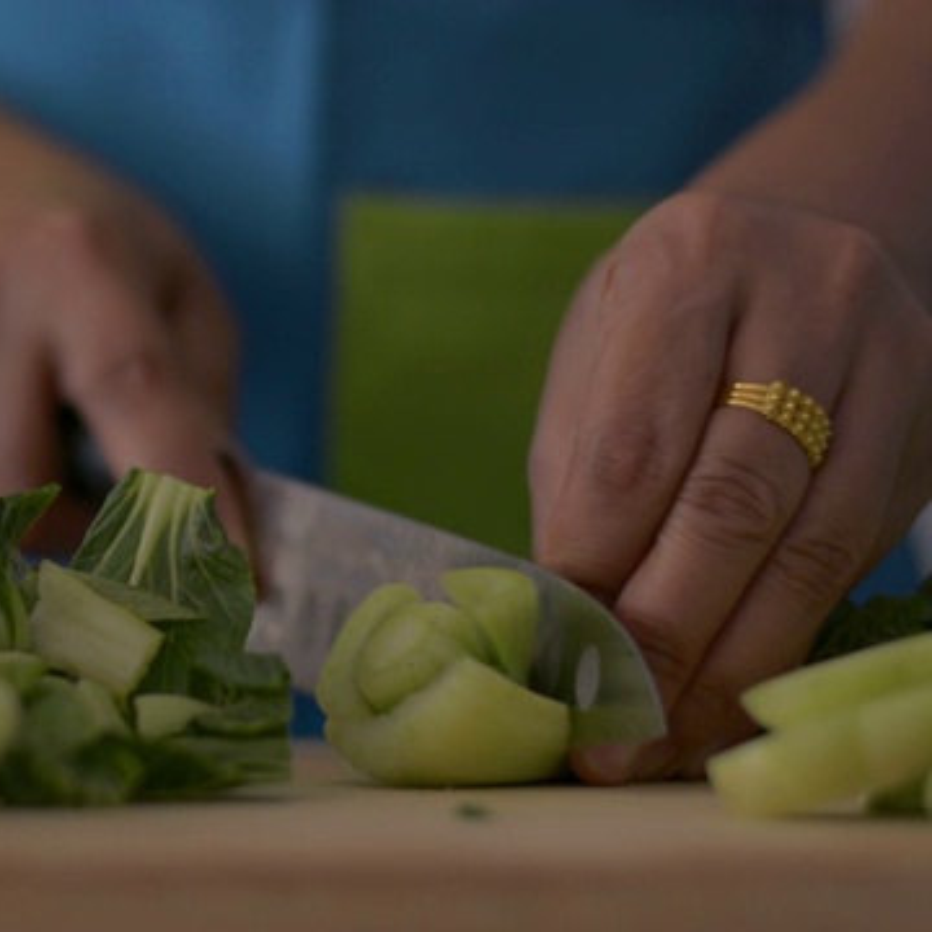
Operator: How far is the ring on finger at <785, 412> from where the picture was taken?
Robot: 0.719 m
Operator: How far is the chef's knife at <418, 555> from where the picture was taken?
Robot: 0.726 m
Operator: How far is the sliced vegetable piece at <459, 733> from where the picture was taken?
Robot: 0.653 m
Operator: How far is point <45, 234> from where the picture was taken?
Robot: 0.864 m
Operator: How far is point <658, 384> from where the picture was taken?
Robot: 0.712 m
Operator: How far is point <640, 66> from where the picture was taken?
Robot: 1.017 m
